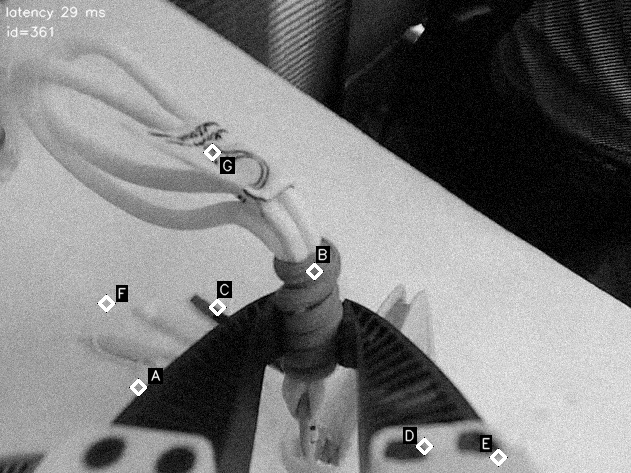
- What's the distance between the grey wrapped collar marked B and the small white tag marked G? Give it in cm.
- Straight line: 3.9 cm.
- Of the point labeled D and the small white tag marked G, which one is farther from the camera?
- My answer is the small white tag marked G.
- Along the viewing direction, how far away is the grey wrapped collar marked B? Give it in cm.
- Estimated at 11.6 cm.
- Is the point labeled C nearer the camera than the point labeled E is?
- Nope
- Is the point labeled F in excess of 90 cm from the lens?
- Nope
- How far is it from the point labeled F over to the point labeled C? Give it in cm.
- It comes to 9.4 cm.
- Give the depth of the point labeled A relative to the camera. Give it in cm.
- I'd say 35.4 cm.
